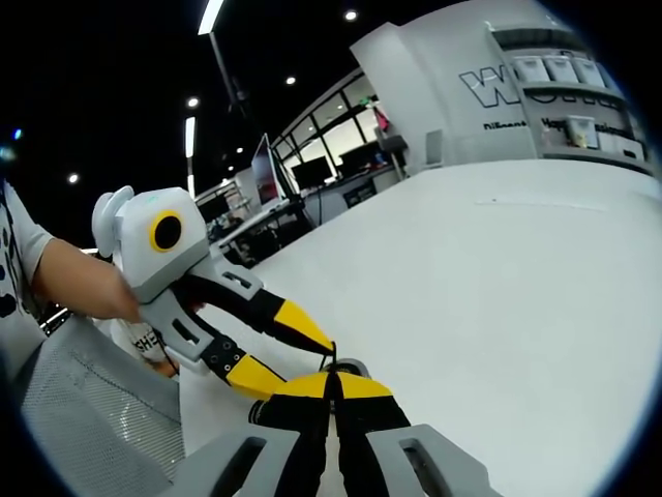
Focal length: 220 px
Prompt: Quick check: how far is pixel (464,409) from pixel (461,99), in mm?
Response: The distance is about 2293 mm.

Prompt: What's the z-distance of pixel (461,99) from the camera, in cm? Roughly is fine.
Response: It's about 132 cm away.

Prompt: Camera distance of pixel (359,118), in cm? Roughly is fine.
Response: Estimated at 295 cm.

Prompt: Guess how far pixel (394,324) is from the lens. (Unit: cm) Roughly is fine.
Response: It's roughly 18 cm from the lens.

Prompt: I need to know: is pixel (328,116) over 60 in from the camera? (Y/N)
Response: Y

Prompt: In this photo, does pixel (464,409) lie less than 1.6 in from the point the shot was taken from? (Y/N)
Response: N

